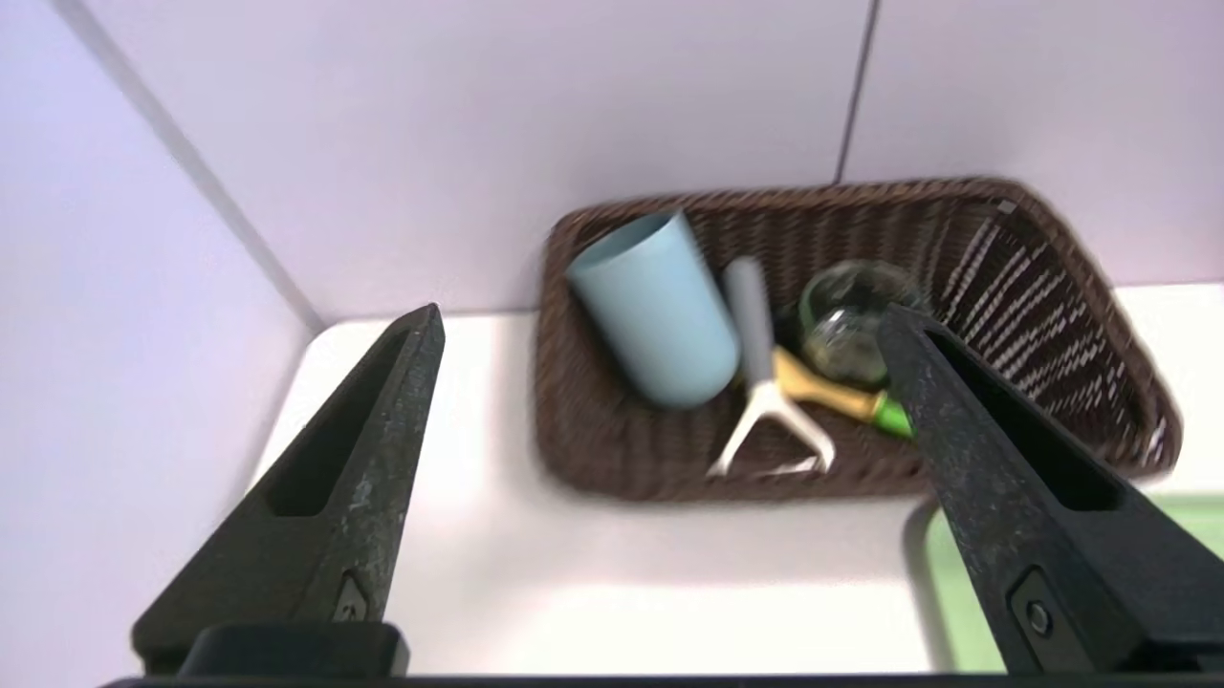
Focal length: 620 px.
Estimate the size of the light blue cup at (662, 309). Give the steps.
Physical span: about 11.8 cm
Edge pixels: (615, 230), (714, 395)
Span in the image = sqrt((714 - 615)^2 + (395 - 230)^2) = 192 px
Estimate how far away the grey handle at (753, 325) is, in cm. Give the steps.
Physical span: about 8.1 cm
Edge pixels: (739, 258), (765, 381)
Span in the image = sqrt((765 - 739)^2 + (381 - 258)^2) = 126 px
Distance = focal length * physical span / span in the image = 620 * 8.1 / 126 = 39.9 cm
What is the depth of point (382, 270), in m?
0.464
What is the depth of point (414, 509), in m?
0.399
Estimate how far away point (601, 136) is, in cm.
36.5
